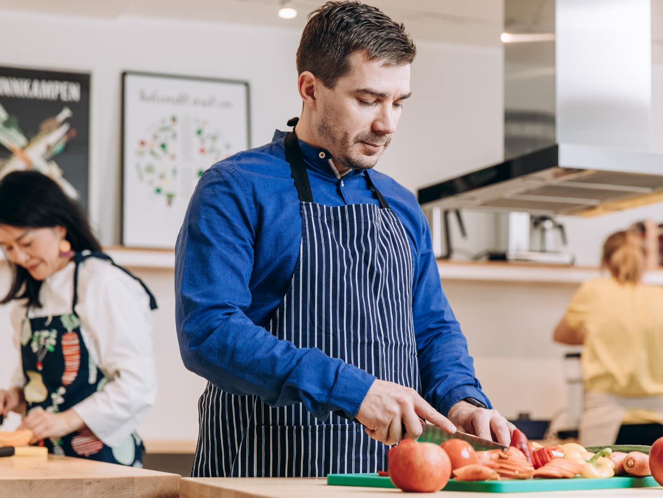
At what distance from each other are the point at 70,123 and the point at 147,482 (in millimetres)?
2794

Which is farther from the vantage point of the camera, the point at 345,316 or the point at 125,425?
the point at 125,425

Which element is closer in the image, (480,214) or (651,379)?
(651,379)

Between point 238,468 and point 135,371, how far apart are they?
92 cm

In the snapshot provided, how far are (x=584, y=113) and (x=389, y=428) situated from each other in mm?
1735

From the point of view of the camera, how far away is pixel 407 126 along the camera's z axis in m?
4.44

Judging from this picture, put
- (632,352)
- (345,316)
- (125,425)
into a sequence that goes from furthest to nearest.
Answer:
(632,352)
(125,425)
(345,316)

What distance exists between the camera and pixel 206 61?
4.21m

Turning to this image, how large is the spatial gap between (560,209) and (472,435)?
2.05 m

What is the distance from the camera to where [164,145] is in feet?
13.3

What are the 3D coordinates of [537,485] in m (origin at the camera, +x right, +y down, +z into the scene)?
(0.23, 0.26, 1.07)

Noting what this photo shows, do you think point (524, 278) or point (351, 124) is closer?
point (351, 124)

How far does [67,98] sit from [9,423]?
1.32 metres

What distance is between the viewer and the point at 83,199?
154 inches

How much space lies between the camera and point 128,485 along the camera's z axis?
4.66 feet

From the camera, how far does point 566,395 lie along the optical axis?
15.0 ft

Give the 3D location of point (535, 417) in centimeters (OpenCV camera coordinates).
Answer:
(95, 78, 452)

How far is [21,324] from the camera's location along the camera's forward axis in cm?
251

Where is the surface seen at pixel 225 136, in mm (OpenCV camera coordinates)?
(-448, -473, 4121)

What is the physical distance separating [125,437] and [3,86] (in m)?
2.06

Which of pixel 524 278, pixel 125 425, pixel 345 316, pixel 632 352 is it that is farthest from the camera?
pixel 524 278

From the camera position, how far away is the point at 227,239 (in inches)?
55.8

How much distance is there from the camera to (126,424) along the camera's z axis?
2.34 metres
